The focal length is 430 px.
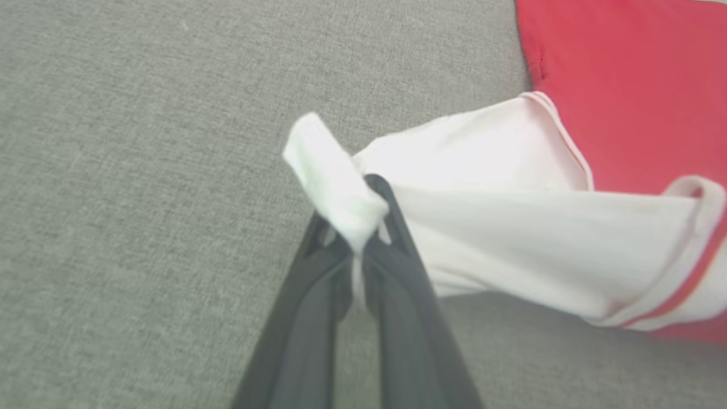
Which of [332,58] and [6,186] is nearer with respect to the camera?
[6,186]

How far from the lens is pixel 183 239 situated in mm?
147

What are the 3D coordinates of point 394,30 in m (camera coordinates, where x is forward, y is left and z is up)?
(0.230, -0.017, 0.097)

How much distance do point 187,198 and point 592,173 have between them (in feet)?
0.559

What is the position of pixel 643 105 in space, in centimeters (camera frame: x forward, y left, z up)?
(24.2, -16.4, 5.8)

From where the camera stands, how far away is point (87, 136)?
0.519 feet

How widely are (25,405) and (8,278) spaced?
0.038 meters

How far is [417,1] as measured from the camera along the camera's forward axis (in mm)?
255

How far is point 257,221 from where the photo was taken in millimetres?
155

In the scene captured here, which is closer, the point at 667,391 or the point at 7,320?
the point at 7,320

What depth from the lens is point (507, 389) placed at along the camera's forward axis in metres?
0.145

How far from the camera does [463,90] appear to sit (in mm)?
212

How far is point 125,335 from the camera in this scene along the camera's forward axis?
0.431 feet

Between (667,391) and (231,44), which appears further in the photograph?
(231,44)

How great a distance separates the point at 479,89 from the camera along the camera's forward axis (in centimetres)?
21.6

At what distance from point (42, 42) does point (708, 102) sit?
0.370m

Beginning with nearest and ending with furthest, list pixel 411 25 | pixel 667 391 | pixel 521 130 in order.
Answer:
pixel 667 391 < pixel 521 130 < pixel 411 25

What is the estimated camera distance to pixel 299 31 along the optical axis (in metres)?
0.213

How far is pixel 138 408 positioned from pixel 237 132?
99mm

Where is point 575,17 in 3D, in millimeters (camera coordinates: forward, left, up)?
(287, -150, 132)

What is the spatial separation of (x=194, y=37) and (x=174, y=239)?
0.105 meters

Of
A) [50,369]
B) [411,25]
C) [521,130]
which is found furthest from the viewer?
[411,25]
